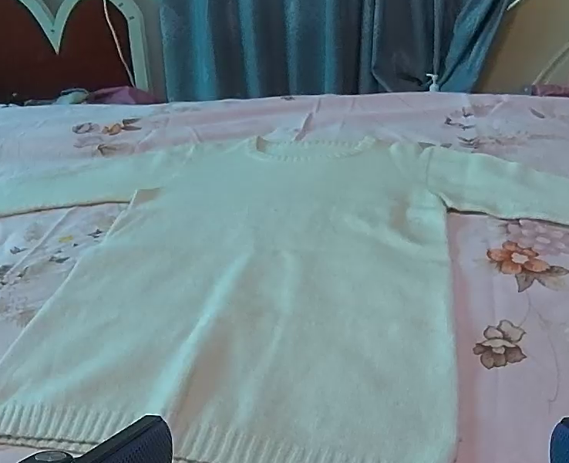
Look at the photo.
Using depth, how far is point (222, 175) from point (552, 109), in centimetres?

approximately 56.2 cm

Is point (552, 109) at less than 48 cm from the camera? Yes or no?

no

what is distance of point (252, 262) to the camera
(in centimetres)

approximately 53.9 cm

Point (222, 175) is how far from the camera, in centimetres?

approximately 73.3 cm

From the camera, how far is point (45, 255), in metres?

approximately 0.598 m

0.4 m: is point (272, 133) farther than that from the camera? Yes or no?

yes

